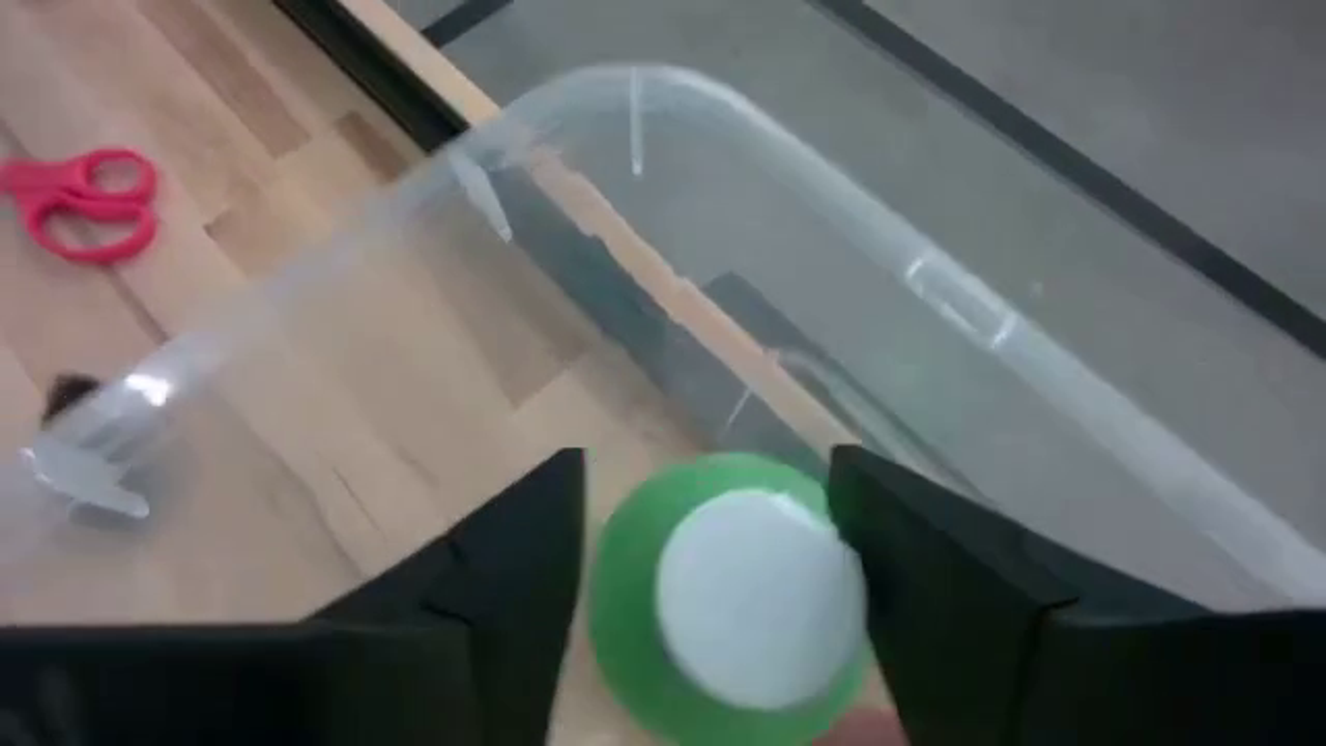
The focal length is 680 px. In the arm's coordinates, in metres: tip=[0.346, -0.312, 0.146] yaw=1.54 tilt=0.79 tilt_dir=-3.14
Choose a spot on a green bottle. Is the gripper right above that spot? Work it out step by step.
Green bottle: pixel (724, 581)
Going straight down, the gripper lands at: (722, 486)
Gap right in the picture: about -0.001 m
Gap up in the picture: about -0.017 m
Picture right, in the arm's axes = (cos(yaw), sin(yaw)) = (cos(1.54), sin(1.54)) = (0.031, 1.000)
Picture up, in the arm's axes = (-sin(yaw), cos(yaw)) = (-1.000, 0.031)
Move = gap right * picture right + gap up * picture up = -0.001 * (0.031, 1.000) + (-0.017) * (-1.000, 0.031) = (0.017, -0.002) m
Goal = tip + move = (0.346, -0.312) + (0.017, -0.002) = (0.363, -0.314) m
Length of the move = sqrt(0.017^2 + (-0.002)^2) = 0.017 m
Lined up (within 0.02 m)? 0.017 < 0.02, so yes
